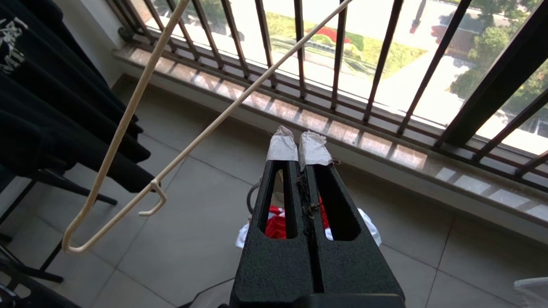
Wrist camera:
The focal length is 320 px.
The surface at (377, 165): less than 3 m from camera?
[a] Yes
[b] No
[a] Yes
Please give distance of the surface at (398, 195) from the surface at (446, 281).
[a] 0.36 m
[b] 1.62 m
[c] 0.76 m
[a] 0.36 m
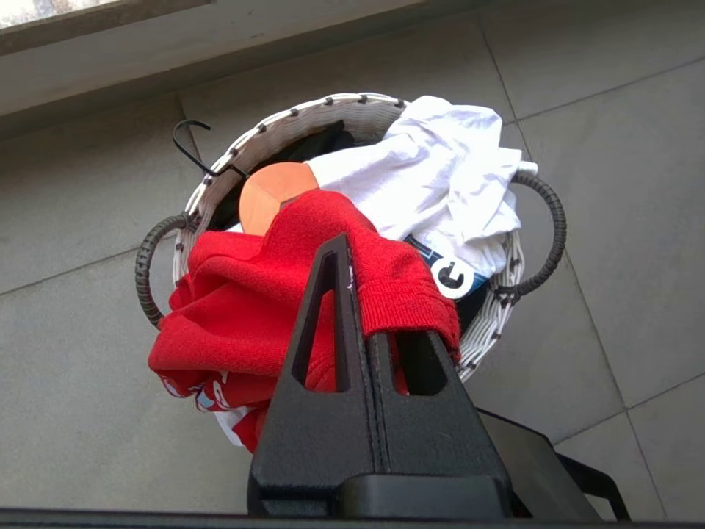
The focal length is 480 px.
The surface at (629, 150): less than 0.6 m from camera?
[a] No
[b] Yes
[a] No
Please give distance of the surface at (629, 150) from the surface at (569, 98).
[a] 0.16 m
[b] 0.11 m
[a] 0.16 m
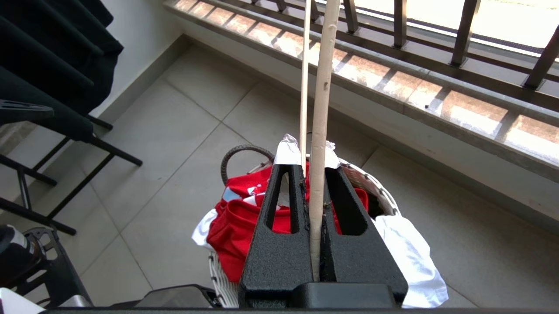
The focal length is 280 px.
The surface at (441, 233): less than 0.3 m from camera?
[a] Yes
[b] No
[b] No
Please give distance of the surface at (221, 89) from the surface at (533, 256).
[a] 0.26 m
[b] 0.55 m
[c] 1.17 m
[c] 1.17 m
